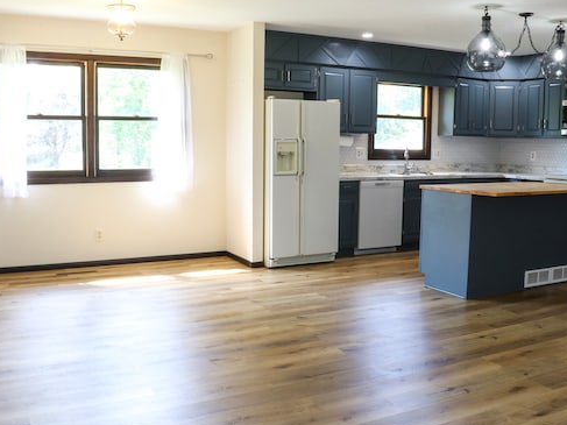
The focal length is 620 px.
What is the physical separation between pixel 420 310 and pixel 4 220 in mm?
3860

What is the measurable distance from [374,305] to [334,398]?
1846 mm

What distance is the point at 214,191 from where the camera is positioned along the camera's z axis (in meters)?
6.73

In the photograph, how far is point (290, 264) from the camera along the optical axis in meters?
6.40

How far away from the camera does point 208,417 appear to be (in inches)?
115

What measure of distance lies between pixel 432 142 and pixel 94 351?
18.1 ft

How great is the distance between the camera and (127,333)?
4130 millimetres

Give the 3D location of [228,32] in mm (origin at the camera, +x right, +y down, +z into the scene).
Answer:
(-578, -1905, 6556)

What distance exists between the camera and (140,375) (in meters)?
3.42

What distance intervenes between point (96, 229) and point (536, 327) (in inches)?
162

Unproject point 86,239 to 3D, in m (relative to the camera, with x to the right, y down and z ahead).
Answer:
(-1.96, 0.27, 6.18)

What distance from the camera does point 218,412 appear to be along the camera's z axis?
297 centimetres

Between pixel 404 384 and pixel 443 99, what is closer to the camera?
pixel 404 384

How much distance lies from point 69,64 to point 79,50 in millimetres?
175

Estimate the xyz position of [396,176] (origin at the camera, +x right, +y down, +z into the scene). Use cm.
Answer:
(128, -41, 710)

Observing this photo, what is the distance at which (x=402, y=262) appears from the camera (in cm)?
664

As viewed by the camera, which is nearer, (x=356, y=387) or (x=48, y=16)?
(x=356, y=387)

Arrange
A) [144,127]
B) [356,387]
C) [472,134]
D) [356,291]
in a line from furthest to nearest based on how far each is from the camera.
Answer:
1. [472,134]
2. [144,127]
3. [356,291]
4. [356,387]

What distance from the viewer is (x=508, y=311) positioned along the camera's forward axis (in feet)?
15.8

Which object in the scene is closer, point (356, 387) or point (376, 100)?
point (356, 387)

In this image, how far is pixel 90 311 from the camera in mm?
4638

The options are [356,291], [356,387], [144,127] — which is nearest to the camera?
[356,387]

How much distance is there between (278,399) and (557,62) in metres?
3.76
